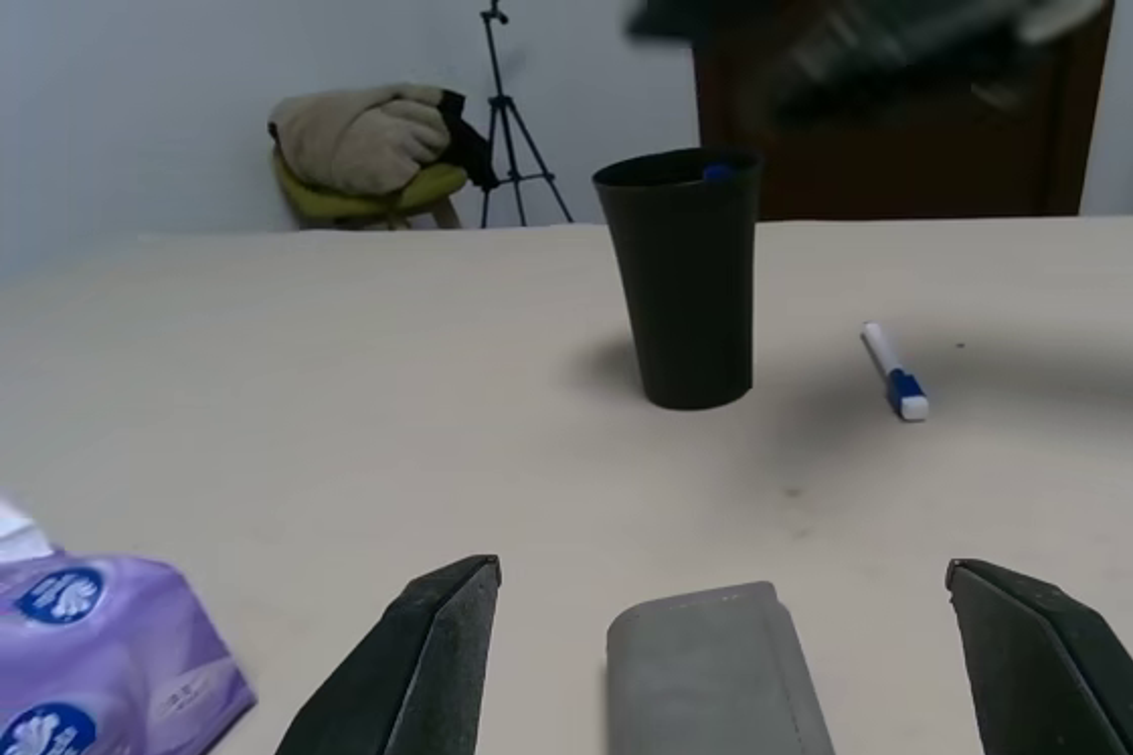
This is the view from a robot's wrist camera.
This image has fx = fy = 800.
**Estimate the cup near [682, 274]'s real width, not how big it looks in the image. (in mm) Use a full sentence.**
The physical width of the cup near [682, 274] comes out to 64 mm.

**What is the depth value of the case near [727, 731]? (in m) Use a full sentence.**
The case near [727, 731] has a depth from the camera of 0.204 m.

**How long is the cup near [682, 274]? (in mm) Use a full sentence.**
Tip to tip, the cup near [682, 274] measures about 133 mm.

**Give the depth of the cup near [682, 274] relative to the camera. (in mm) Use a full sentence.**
The cup near [682, 274] appears at a camera distance of 370 mm.

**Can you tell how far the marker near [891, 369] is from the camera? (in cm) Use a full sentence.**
In this image, the depth of the marker near [891, 369] is roughly 41.0 cm.

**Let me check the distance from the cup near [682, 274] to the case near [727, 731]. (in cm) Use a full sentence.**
The case near [727, 731] lies at a distance from the cup near [682, 274] of about 23.3 cm.

